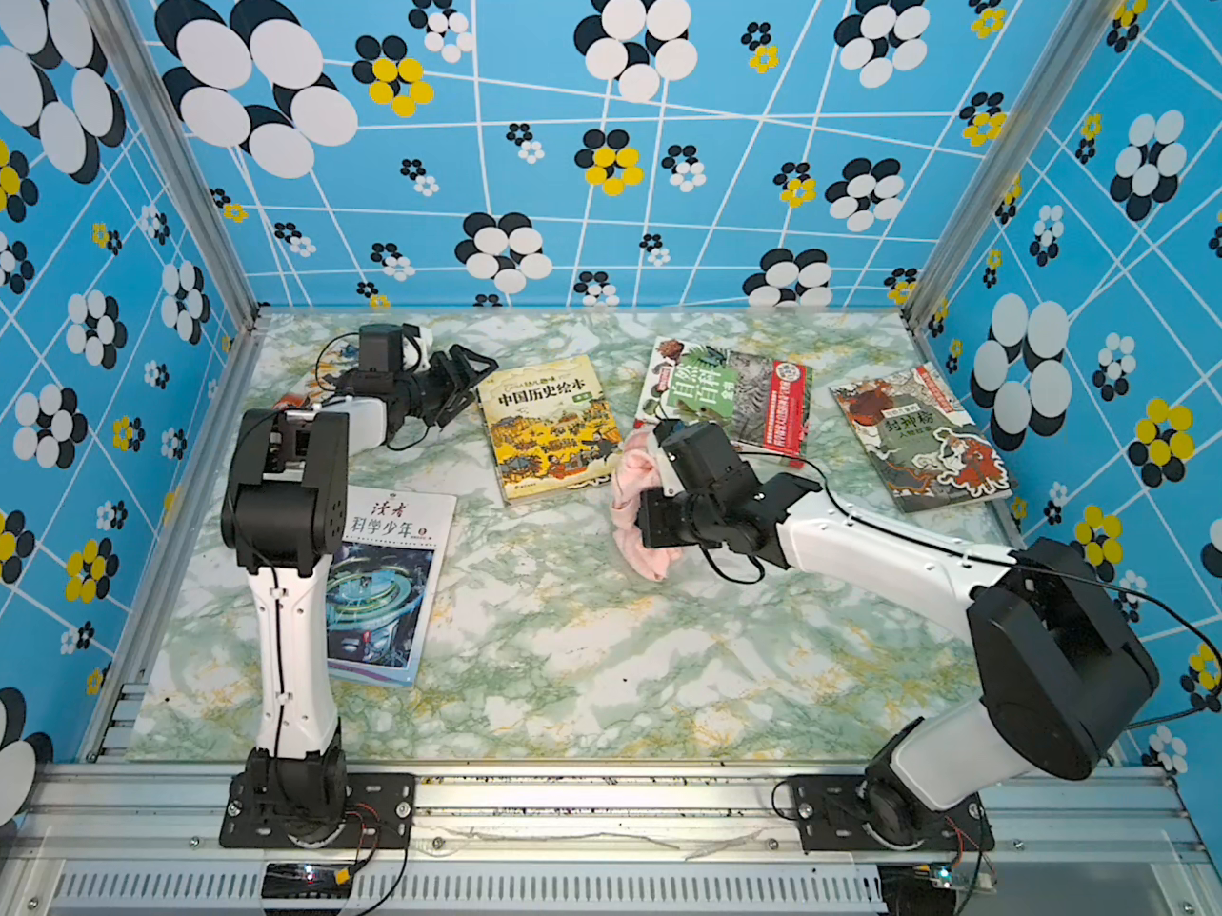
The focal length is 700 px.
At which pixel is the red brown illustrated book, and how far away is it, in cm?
(931, 455), 102.2 cm
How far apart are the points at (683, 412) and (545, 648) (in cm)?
39.9
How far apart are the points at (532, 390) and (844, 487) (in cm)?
47.9
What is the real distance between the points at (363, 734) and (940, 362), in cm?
107.1
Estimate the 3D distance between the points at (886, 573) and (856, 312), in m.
0.79
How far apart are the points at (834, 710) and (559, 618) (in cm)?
33.7
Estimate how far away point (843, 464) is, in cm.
102.9
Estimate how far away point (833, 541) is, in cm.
57.8
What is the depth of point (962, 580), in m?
0.48
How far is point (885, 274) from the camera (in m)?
1.20
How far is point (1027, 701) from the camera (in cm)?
45.0
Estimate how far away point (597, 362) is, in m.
1.16
